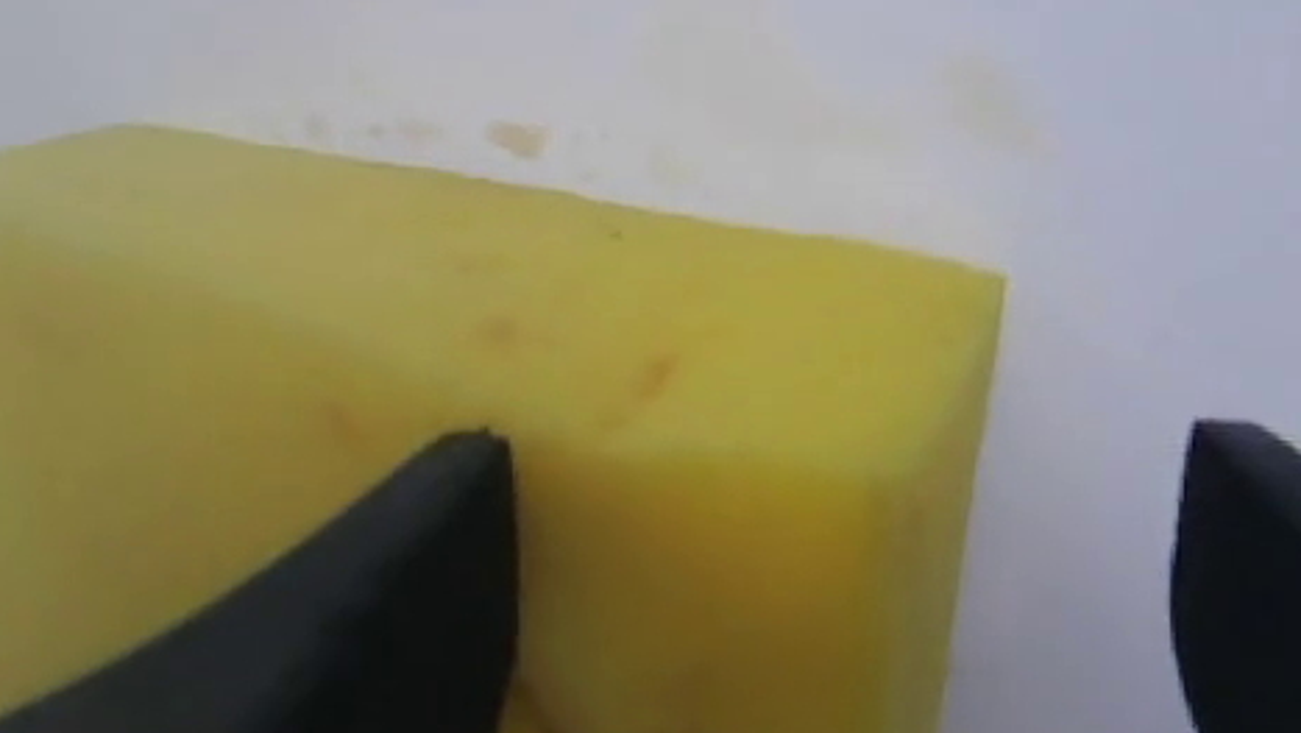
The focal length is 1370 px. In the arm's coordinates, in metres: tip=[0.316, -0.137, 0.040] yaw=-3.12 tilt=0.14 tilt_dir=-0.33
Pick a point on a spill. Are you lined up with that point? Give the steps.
Spill: at (519, 137)
Going straight down, the gripper lands at: (852, 582)
Offset right in the picture: about -0.052 m
Offset up in the picture: about 0.022 m
Picture right, in the arm's axes = (cos(yaw), sin(yaw)) = (cos(-3.12), sin(-3.12)) = (-1.000, -0.022)
Picture up, in the arm's axes = (-sin(yaw), cos(yaw)) = (0.022, -1.000)
Move = offset right * picture right + offset up * picture up = -0.052 * (-1.000, -0.022) + 0.022 * (0.022, -1.000) = (0.052, -0.021) m
Goal = tip + move = (0.316, -0.137) + (0.052, -0.021) = (0.368, -0.158) m
Distance to move = sqrt(0.052^2 + (-0.021)^2) = 0.056 m
Lined up (within 0.02 m)? 0.056 >= 0.02, so no
